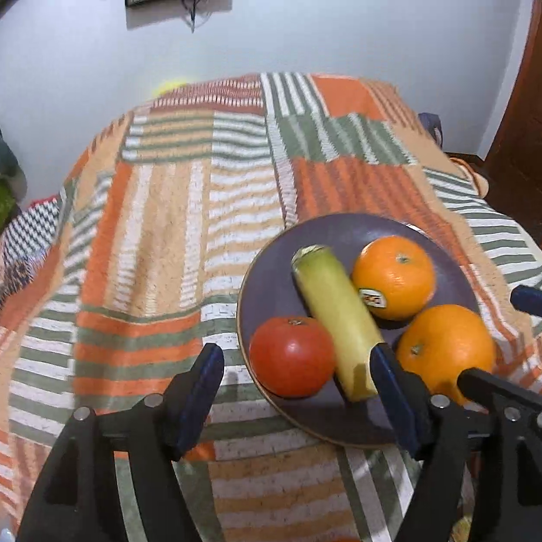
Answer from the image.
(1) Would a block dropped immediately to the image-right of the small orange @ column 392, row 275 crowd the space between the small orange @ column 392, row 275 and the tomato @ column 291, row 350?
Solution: no
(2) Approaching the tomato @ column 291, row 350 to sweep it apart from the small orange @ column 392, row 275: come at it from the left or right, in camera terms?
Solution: right
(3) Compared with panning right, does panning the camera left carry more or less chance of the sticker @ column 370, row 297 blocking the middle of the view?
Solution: less
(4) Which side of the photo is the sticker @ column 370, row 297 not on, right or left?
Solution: left
